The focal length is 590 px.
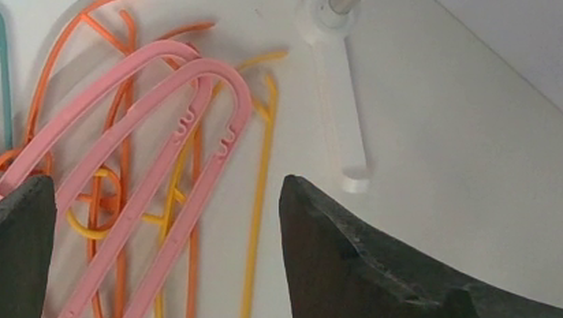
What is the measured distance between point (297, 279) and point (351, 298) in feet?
0.125

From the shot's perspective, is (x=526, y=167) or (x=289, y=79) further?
(x=526, y=167)

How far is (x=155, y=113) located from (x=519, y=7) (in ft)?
1.349

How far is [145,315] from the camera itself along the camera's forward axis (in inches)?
19.76

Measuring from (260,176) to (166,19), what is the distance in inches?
7.21

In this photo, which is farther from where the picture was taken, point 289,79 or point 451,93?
point 451,93

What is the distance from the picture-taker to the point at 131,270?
50.4 cm

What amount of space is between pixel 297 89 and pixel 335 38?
0.224ft

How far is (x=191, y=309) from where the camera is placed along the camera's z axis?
515 mm

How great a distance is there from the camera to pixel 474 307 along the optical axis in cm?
7.7

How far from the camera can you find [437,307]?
7.7cm

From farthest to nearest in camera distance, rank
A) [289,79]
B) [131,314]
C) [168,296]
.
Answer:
[289,79] → [168,296] → [131,314]

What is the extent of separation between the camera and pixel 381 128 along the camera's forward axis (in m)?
0.647

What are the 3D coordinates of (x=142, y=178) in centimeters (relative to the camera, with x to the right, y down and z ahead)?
(-12.0, 1.7, 49.9)

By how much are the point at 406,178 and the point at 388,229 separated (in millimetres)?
61

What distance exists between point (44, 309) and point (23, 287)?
0.399 m

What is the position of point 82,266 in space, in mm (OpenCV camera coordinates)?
(-169, 93, 488)

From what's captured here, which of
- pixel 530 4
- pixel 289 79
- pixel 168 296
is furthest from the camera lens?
pixel 530 4

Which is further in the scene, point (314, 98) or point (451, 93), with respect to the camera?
point (451, 93)

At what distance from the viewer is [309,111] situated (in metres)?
0.618

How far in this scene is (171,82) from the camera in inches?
20.34

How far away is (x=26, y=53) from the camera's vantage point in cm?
51.1

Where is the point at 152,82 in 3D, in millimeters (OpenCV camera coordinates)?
(-125, -74, 555)
